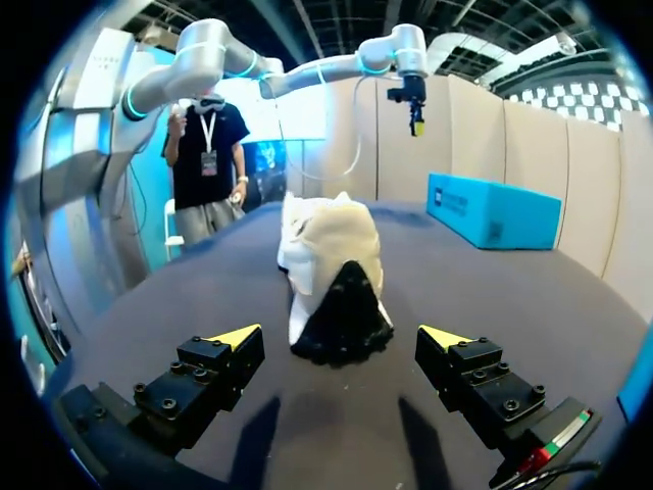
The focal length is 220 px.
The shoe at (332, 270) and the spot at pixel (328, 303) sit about 0.025m from each other.
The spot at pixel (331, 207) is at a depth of 0.145m.
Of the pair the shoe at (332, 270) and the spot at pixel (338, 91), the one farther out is the spot at pixel (338, 91).
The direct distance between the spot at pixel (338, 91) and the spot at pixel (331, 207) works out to 2.118m.
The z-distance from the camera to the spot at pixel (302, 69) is 0.543m.
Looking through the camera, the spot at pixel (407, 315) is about 0.214m away.
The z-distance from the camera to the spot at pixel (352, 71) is 0.532m.
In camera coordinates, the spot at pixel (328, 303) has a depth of 0.151m.
